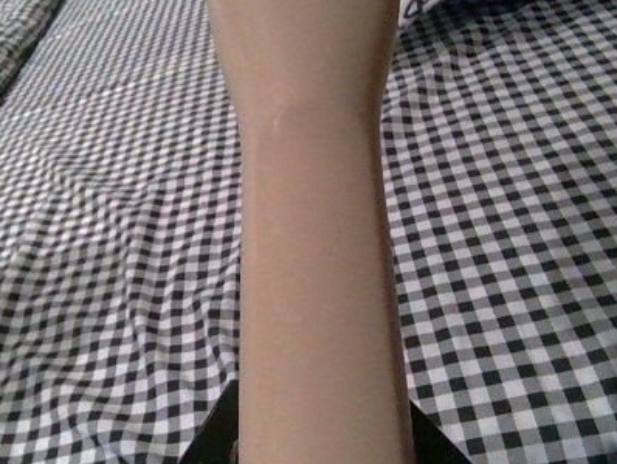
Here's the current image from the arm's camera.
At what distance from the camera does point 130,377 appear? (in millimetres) approximately 497 millimetres
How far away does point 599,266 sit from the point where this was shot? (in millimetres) approximately 449 millimetres
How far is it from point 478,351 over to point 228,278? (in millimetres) approximately 226 millimetres
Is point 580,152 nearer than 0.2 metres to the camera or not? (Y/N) N
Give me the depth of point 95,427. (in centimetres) approximately 45.2 centimetres
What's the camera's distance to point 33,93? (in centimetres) approximately 104.4 centimetres
